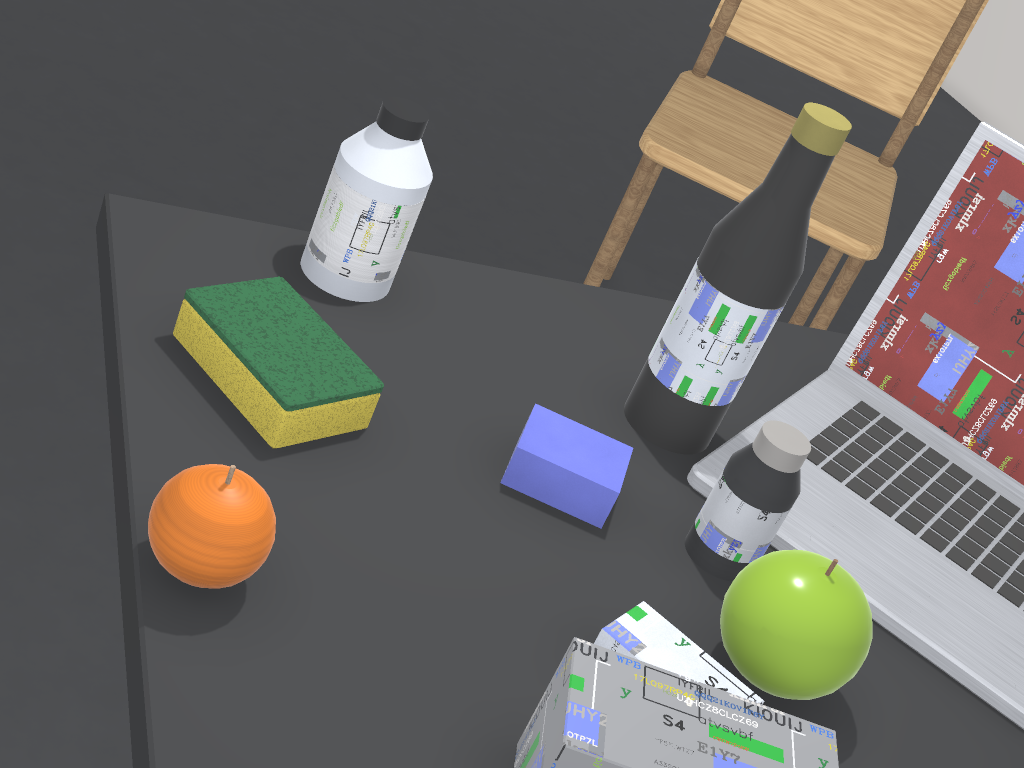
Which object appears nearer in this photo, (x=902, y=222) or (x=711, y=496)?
(x=711, y=496)

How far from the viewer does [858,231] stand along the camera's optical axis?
273.4cm

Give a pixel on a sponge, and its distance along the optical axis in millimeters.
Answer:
(277, 360), 909 millimeters

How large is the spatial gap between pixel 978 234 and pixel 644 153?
5.409 feet

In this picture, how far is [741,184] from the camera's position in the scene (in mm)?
2714

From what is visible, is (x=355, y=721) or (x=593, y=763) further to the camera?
(x=355, y=721)

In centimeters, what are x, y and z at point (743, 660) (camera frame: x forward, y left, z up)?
(86.1, -12.1, -14.4)

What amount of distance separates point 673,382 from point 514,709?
0.937ft

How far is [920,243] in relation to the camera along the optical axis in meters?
1.139

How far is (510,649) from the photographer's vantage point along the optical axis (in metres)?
0.839

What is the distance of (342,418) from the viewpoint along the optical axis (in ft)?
3.021

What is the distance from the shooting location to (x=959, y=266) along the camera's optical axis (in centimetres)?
112.8

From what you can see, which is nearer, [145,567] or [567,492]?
[145,567]

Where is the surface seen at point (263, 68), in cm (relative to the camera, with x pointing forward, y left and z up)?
(349.0, 52.5, 66.7)

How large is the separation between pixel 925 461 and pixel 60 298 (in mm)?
1767

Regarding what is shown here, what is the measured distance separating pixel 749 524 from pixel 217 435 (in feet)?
0.984

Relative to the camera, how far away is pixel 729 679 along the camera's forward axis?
83.6cm

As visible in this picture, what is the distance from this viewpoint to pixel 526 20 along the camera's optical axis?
427.3cm
